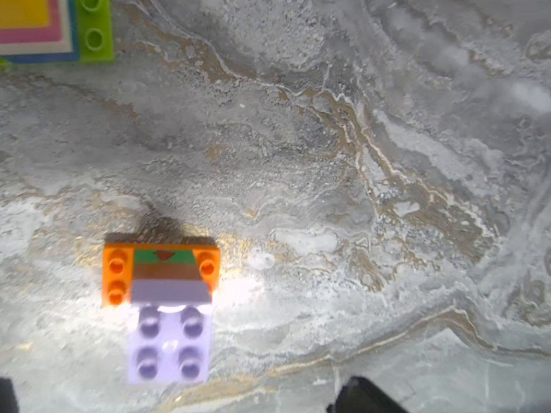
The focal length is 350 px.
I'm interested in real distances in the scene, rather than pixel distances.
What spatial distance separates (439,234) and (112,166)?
0.639 ft

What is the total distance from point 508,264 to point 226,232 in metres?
0.179

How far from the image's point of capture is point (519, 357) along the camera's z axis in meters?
0.284

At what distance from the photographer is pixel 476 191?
246 mm

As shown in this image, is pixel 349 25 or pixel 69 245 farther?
pixel 349 25

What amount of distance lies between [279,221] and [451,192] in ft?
0.340

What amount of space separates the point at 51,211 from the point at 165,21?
0.355 ft

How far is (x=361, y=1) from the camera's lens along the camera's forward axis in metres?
0.199

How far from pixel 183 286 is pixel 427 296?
0.166 m

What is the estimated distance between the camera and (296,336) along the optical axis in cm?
22.4

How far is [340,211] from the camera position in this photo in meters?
0.218

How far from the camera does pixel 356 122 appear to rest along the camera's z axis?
21.0 cm

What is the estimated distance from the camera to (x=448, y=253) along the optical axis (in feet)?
0.816

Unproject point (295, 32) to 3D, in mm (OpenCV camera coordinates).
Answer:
(8, -84, 189)

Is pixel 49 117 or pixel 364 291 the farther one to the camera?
pixel 364 291

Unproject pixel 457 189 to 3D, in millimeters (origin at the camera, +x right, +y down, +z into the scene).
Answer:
(100, -9, 241)

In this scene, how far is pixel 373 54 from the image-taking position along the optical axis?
207mm

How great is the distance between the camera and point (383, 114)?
21.5 cm

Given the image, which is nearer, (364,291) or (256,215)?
(256,215)

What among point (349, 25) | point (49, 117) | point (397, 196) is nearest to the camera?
point (49, 117)

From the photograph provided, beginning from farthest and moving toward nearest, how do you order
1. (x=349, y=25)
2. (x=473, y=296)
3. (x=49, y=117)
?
(x=473, y=296) > (x=349, y=25) > (x=49, y=117)

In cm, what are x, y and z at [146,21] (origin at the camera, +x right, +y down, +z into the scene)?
(-6.3, -8.6, 16.1)

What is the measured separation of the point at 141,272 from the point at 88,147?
0.067 m
